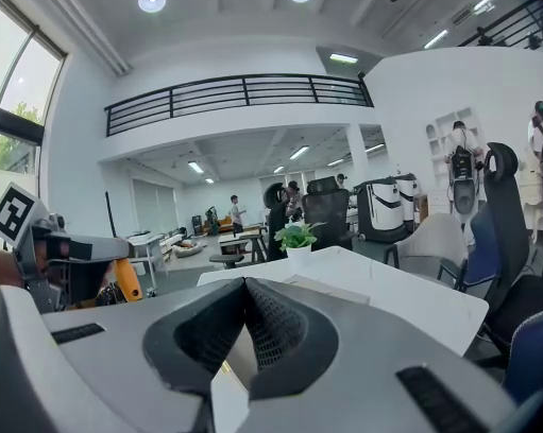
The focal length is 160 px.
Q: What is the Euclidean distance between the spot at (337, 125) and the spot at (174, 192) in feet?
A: About 20.6 feet.
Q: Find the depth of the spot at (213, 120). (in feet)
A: About 7.8 feet.
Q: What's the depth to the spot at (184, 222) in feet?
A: About 20.1 feet.
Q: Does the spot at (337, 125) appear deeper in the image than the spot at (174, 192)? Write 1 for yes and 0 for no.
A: 0
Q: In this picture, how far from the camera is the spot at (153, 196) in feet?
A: About 14.5 feet.
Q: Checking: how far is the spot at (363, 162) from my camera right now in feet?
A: About 10.1 feet.
